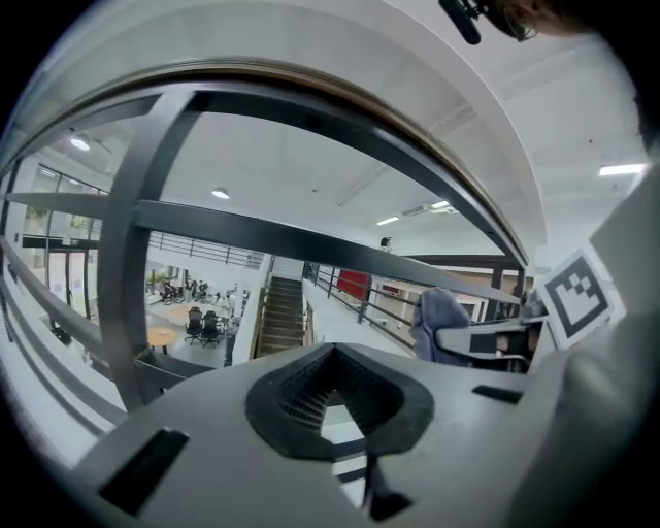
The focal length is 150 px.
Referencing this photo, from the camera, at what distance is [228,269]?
226.04 inches

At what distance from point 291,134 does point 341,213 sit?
167.44 inches

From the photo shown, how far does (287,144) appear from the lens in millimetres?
3610

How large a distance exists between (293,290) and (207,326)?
144.17 inches

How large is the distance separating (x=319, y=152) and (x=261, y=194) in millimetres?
3296

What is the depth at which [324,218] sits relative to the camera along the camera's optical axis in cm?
693.3

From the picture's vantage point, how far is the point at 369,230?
300.62 inches

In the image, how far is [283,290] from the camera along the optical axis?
5.799 metres

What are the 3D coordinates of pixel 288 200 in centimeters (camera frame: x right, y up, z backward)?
(-195.5, 283.7, -625.3)

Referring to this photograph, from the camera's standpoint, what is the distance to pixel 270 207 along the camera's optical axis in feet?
20.148

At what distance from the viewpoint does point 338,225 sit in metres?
7.205

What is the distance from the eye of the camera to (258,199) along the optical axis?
5.856 meters

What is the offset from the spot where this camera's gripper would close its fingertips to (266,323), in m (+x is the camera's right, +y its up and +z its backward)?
(-2.092, -1.690, -4.365)

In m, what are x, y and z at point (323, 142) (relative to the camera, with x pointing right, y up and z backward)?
(-0.277, 3.186, -3.398)

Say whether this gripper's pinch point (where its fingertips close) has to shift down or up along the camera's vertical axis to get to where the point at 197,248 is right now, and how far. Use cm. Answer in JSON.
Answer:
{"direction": "up", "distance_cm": 84.1}

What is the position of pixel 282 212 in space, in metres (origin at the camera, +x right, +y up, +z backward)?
(-2.234, 2.323, -6.351)

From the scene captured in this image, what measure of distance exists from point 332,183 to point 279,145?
7.503 feet

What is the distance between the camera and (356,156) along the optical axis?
3697mm

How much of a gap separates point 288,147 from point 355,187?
2.574m

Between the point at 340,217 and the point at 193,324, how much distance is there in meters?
7.635
